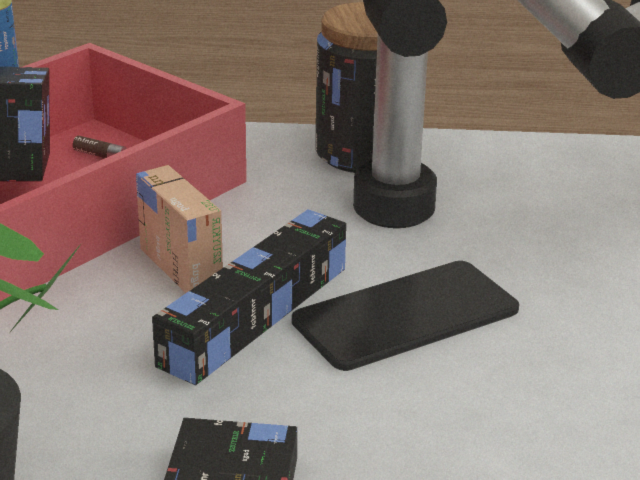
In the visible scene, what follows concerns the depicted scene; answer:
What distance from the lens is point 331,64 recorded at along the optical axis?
108.6cm

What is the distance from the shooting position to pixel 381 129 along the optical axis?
1021mm

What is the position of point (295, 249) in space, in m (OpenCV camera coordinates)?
(-0.018, 0.007, 0.933)

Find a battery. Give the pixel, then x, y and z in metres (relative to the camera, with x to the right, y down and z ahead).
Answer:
(96, 147), at (-0.199, -0.082, 1.136)

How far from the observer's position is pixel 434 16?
961 millimetres

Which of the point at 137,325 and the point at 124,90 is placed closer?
the point at 137,325

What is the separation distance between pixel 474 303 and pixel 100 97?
1.464ft

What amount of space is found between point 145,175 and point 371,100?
0.729 feet

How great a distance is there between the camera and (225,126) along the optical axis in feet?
3.499

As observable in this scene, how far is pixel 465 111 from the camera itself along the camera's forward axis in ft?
9.191

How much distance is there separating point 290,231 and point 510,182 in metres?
0.256

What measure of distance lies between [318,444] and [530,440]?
5.36 inches

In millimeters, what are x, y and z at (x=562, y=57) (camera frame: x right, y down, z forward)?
(586, -441, 3078)

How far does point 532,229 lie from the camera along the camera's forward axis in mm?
1051

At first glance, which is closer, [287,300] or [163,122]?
[287,300]

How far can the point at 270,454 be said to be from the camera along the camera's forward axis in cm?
76.0

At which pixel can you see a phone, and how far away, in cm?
(403, 314), 92.5 cm

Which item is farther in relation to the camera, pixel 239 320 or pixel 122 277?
pixel 122 277

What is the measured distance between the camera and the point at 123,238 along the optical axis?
1.018m
